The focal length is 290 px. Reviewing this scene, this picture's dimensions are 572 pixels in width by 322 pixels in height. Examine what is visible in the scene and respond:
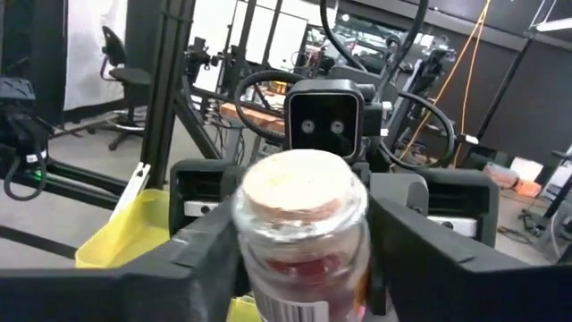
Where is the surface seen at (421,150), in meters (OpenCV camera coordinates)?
(1.993, -0.135, 4.222)

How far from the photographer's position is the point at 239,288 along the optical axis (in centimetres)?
10.8

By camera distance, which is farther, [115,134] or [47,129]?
[115,134]

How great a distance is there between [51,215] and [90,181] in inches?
57.78

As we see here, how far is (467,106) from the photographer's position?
427.0cm

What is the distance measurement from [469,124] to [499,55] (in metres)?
1.00

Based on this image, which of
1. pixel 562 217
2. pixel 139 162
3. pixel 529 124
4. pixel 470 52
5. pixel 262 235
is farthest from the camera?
pixel 529 124

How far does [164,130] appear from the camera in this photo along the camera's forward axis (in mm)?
461

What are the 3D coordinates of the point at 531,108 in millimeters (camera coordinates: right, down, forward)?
(3661, -759, 4266)

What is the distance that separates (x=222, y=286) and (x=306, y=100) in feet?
0.39

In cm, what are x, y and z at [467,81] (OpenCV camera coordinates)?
(261.4, -111.1, 411.2)

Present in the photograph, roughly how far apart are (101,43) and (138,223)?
314.9 centimetres

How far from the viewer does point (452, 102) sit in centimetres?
421.5

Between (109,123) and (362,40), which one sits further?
(362,40)

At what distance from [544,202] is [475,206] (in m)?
5.77

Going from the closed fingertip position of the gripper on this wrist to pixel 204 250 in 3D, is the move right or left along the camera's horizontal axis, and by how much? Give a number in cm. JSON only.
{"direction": "left", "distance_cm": 2.9}

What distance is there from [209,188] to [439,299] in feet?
0.47

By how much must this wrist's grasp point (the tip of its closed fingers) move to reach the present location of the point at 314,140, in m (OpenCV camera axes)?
(0.008, -0.030, 0.070)

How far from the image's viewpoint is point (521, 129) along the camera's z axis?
438.0 centimetres

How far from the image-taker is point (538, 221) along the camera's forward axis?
3.23m

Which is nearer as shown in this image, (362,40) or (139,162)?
(139,162)

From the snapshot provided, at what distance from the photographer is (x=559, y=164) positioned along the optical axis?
4.33 meters

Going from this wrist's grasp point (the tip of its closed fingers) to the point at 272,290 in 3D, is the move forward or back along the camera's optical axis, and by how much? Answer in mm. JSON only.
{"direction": "back", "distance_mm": 28}

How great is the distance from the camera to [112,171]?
225.4 centimetres

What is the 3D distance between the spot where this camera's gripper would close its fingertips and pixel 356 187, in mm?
31

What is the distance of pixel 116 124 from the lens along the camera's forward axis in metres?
2.95

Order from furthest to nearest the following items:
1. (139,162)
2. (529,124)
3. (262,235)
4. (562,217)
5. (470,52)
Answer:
1. (529,124)
2. (470,52)
3. (562,217)
4. (139,162)
5. (262,235)
